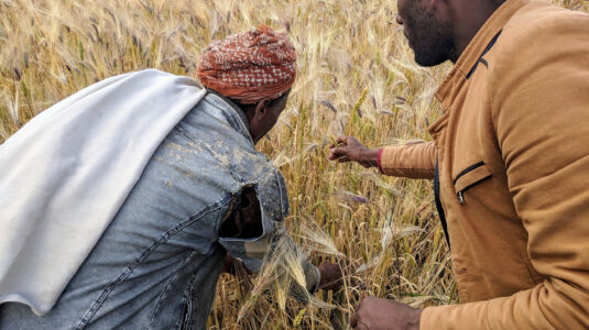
Q: How far back from the lens is the jacket collar @ [231, 112] in m? A rough figure will do.
A: Approximately 1.4m.
Q: Give the 3D distance separating the spot at [498, 168] and the jacket collar @ [231, 112]. Report lengths in m. A rough figure will do.
A: Straight line: 0.7m.
Q: Depth estimate for the red patterned turban @ [249, 66], please. Report lengths in m. A rough figure will do.
A: Approximately 1.4m.
Q: depth check: the spot at [498, 168] beyond the spot at [126, 171]?
A: nope
Q: How much distance separates the camera from the spot at [214, 152] in m? A rough figure will do.
A: Somewhere near 1.2m.
Q: Tell me the distance between the red patterned turban @ [249, 66] and the spot at [274, 193]. Report lengths in m. A rough figure will do.
A: Somewhere around 0.4m.
Q: In three-dimensional space, how far apart are the spot at [126, 171] and the spot at [214, 152] in m? A rough figure will do.
A: Close to 0.2m.
Q: distance from camera to the spot at [274, 193] in m? A rough figure will do.
A: That's 1.2m.
